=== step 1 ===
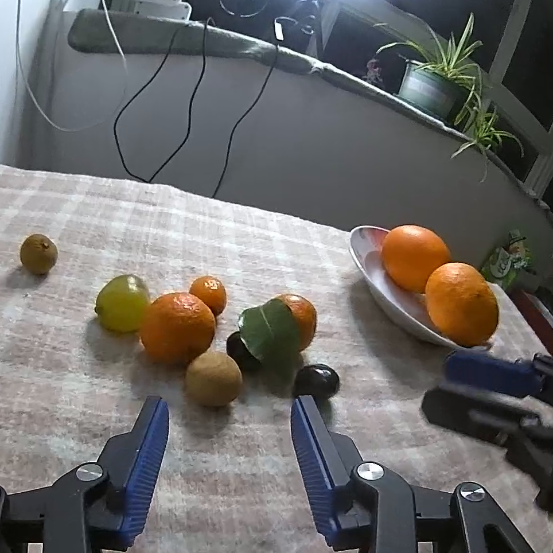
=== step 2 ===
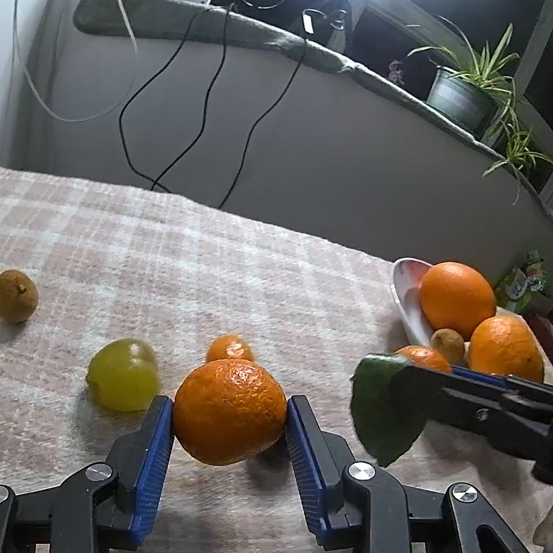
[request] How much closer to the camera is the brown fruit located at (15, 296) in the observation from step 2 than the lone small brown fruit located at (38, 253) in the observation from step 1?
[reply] 5.0 cm
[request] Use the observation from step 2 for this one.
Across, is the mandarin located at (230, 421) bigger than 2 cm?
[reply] Yes
